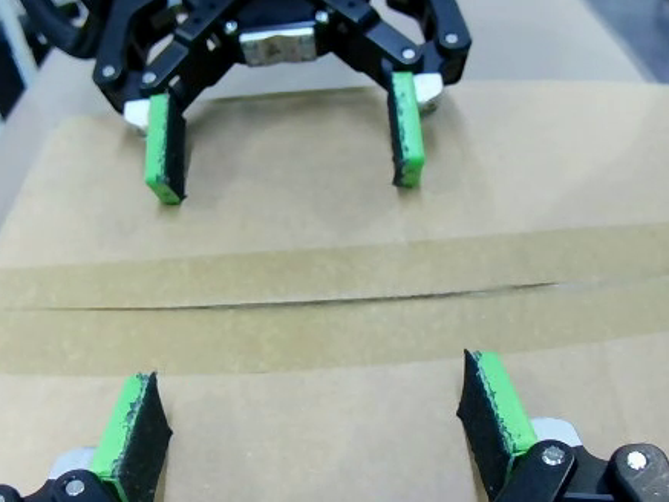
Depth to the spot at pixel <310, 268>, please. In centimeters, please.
Approx. 18.8 cm.
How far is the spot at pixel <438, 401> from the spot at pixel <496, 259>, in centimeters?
Approx. 5.8 cm.
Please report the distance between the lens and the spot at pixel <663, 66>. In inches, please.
Approx. 79.2 in.
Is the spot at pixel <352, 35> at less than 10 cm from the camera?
No.
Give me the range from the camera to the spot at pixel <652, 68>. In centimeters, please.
Approx. 200.4 cm.
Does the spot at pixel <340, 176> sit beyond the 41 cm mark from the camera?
No.
